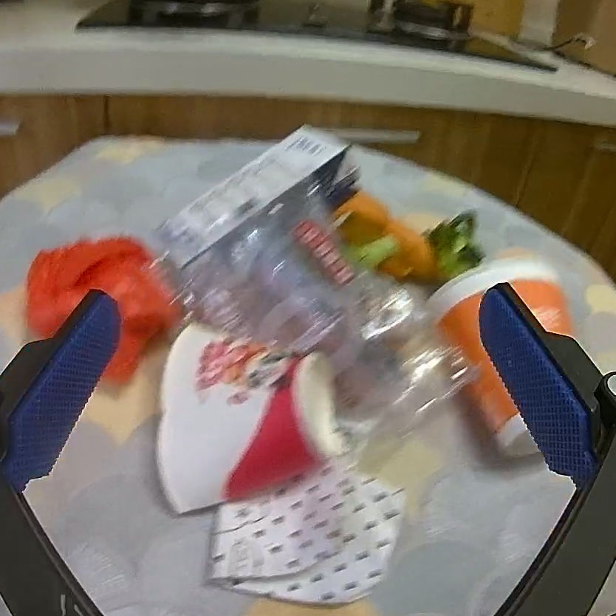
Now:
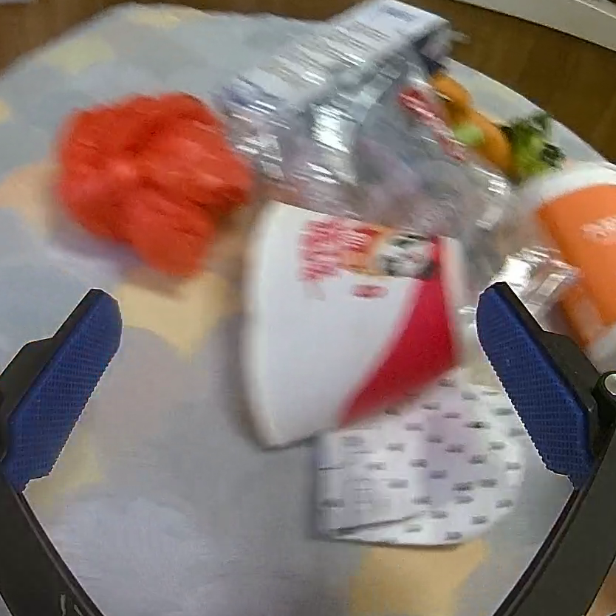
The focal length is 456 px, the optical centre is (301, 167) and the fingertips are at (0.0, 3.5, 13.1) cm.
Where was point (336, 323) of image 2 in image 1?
[218, 422]
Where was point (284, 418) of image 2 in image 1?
[185, 492]
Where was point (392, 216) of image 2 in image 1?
[281, 334]
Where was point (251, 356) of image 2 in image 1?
[162, 444]
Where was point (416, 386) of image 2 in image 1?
[284, 473]
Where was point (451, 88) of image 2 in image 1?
[365, 206]
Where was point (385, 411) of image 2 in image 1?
[273, 490]
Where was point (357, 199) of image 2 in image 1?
[253, 321]
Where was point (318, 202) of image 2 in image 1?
[223, 324]
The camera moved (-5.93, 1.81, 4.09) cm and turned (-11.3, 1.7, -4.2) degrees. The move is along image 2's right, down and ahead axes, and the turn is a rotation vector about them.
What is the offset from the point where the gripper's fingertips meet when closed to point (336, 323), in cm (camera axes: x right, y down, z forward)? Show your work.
Same point in image 1: (218, 422)
Lens distortion: too large to triangulate
Depth ~ 14.5 cm
Right of the camera ~ 1.2 cm
Down from the camera ~ 5.2 cm
From the fingertips = (right, down, depth) - fingertips = (1.2, 5.2, 14.5) - (0.0, 3.5, 13.1) = (1.2, 1.7, 1.4) cm
Between the fingers? no
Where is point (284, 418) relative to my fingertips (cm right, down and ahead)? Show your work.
Same point in image 1: (185, 492)
Lens distortion: too large to triangulate
Depth ~ 14.2 cm
Right of the camera ~ -0.6 cm
Down from the camera ~ 8.8 cm
From the fingertips = (right, down, depth) - fingertips = (-0.6, 8.8, 14.2) - (0.0, 3.5, 13.1) = (-0.6, 5.3, 1.1) cm
Between the fingers? no
